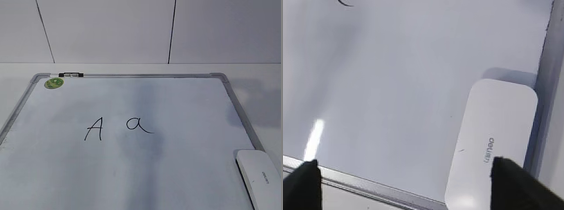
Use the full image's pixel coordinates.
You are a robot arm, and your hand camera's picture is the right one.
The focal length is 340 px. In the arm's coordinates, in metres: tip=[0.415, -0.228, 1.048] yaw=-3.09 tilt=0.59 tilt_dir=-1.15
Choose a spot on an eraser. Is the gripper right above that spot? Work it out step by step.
Eraser: at (488, 149)
Where the gripper would land: (451, 159)
Error right in the picture ≈ 0.035 m
Error up in the picture ≈ 0.010 m
Picture right, in the arm's axes = (cos(yaw), sin(yaw)) = (cos(-3.09), sin(-3.09)) = (-0.999, -0.052)
Picture up, in the arm's axes = (-sin(yaw), cos(yaw)) = (0.052, -0.999)
Move = error right · picture right + error up · picture up = 0.035 · (-0.999, -0.052) + 0.010 · (0.052, -0.999) = (-0.034, -0.012) m
Goal = tip + move = (0.415, -0.228) + (-0.034, -0.012) = (0.381, -0.240) m
Length of the move = √((-0.034)² + (-0.012)²) = 0.036 m
Lined up (within 0.02 m)? 0.036 ≥ 0.02, so no
